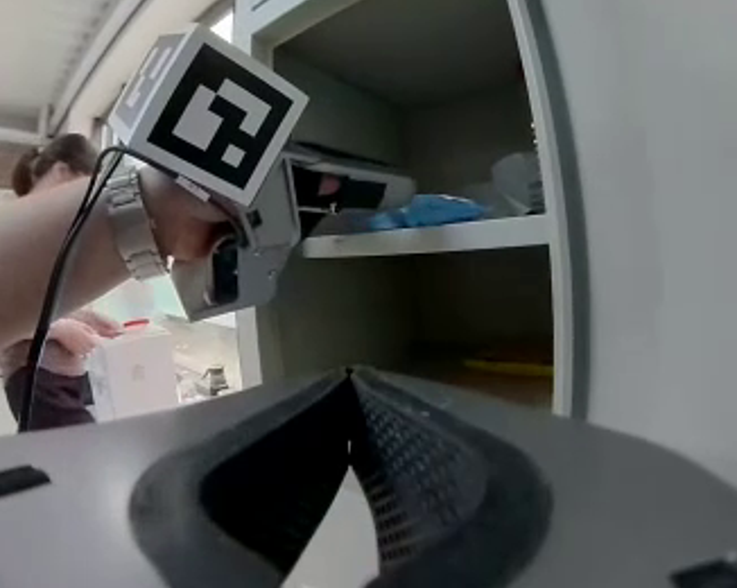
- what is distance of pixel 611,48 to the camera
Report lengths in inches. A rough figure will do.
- Looks like 3 inches.
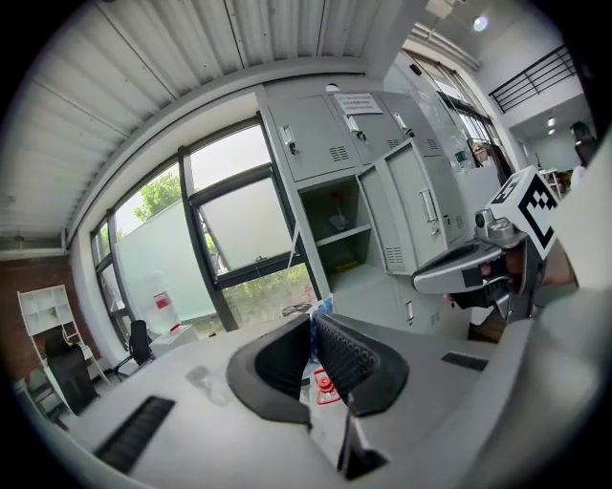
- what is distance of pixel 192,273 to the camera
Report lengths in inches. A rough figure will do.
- Looks like 47 inches.
